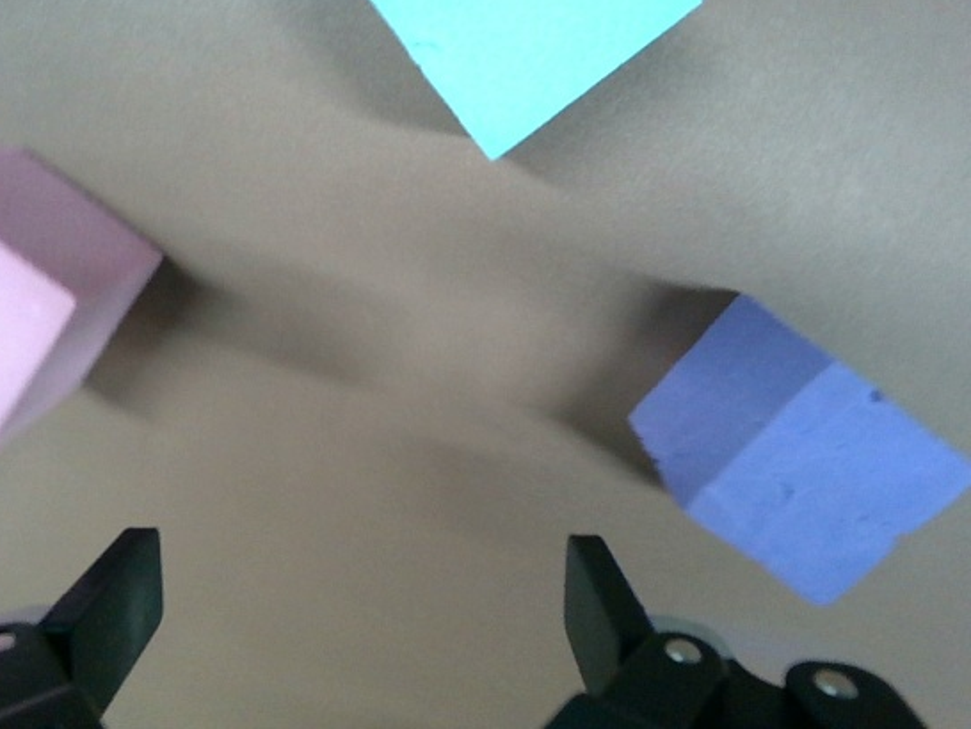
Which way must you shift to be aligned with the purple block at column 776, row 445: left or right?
right
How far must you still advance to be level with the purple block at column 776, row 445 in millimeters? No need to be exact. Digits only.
29
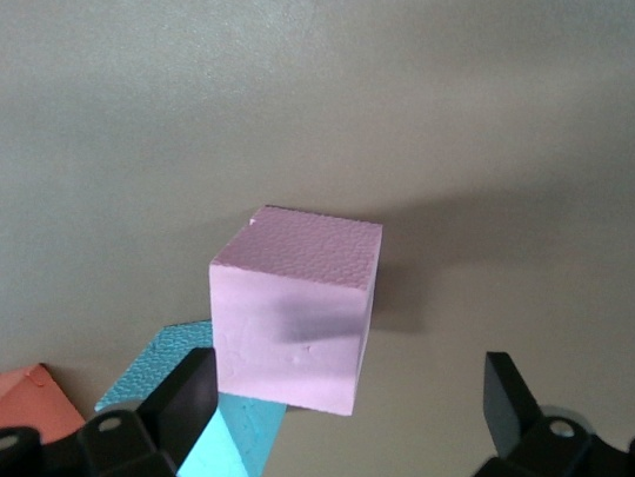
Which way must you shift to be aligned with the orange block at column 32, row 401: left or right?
left
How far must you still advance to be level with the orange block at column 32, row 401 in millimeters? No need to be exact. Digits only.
94
